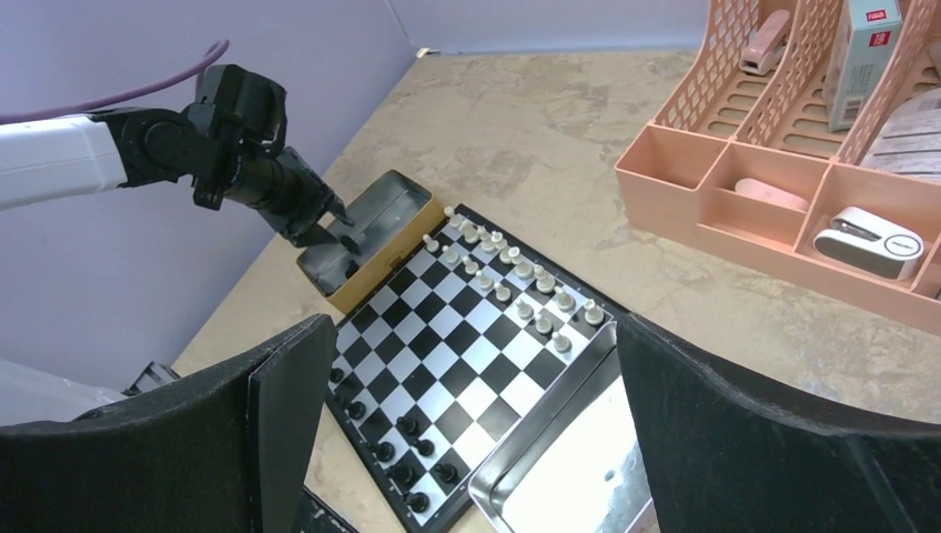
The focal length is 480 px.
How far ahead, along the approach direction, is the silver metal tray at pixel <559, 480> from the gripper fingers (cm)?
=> The silver metal tray at pixel <559, 480> is 3.6 cm ahead.
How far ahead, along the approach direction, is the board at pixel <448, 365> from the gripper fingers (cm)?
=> The board at pixel <448, 365> is 15.5 cm ahead.
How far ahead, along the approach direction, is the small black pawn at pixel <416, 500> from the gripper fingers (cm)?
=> The small black pawn at pixel <416, 500> is 2.7 cm ahead.
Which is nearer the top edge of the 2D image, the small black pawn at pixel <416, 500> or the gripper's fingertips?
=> The gripper's fingertips are nearer the top of the 2D image than the small black pawn at pixel <416, 500>.
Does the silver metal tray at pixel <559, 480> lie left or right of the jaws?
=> I'm going with right.
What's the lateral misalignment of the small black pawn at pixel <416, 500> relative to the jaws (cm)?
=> Approximately 5.4 cm left.
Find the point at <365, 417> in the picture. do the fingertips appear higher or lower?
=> The fingertips are higher in the picture.
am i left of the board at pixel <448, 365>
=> No
